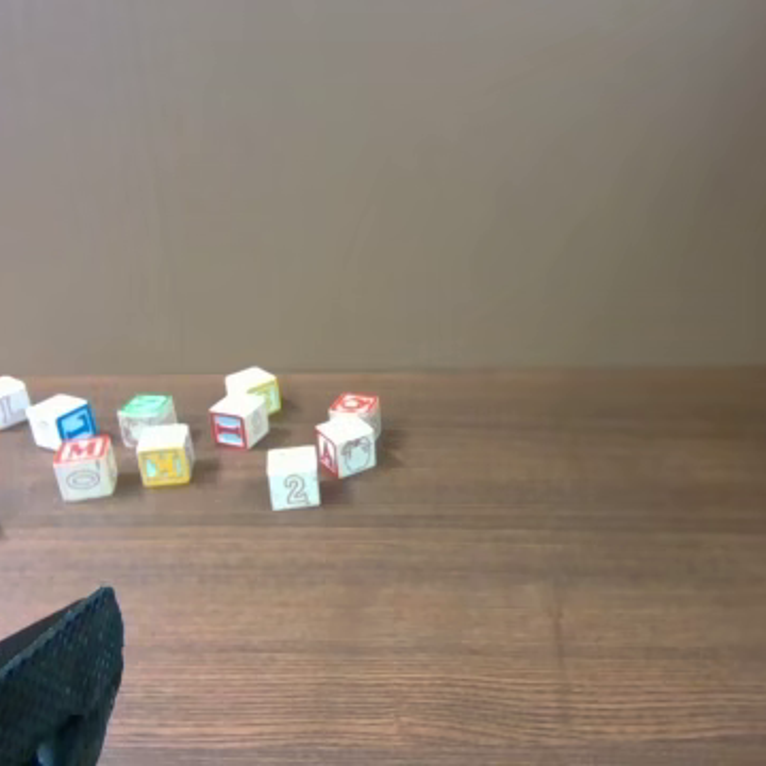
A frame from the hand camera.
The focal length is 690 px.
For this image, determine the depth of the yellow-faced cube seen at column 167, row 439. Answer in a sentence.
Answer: Its depth is about 462 millimeters.
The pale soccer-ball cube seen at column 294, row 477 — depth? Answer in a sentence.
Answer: I'd say 431 millimeters.
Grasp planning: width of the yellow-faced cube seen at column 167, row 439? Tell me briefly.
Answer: 34 millimeters
